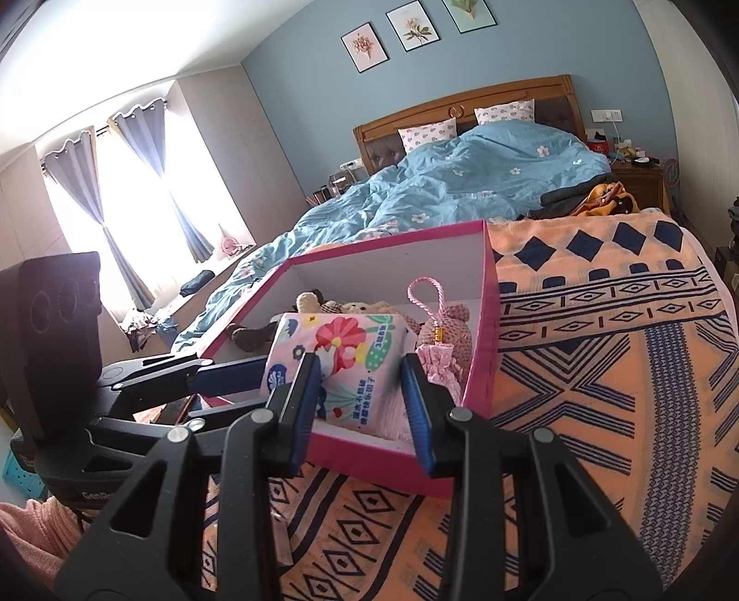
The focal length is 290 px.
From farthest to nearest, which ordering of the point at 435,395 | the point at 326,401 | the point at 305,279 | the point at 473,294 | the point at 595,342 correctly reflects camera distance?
the point at 305,279, the point at 473,294, the point at 595,342, the point at 326,401, the point at 435,395

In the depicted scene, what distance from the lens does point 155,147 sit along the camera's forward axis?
1863 mm

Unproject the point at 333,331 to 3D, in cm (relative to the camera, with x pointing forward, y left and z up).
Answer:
(13.1, 1.2, -1.9)

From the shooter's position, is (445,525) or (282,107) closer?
(445,525)

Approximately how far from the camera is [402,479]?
0.153 meters

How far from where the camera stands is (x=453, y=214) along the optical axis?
758 millimetres

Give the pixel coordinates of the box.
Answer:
(485, 352)

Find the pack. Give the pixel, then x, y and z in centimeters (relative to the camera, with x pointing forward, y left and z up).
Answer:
(351, 365), at (11.8, 0.3, -3.2)

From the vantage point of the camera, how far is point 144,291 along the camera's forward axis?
1875 mm

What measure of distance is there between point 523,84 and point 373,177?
125.3 centimetres

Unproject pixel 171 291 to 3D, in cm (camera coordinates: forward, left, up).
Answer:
(211.4, 164.2, -0.8)

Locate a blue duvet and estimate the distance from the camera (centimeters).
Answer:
[462, 185], 105.7 centimeters

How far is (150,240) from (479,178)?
2459mm

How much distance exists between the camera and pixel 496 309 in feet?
0.824

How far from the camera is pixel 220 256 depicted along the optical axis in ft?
7.858

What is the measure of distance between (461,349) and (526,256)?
218 millimetres

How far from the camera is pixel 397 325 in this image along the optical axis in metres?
0.119

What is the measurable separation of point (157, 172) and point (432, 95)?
93.20 inches

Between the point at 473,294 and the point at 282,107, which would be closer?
the point at 473,294

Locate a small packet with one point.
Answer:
(282, 532)

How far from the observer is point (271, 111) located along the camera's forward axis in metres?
2.411
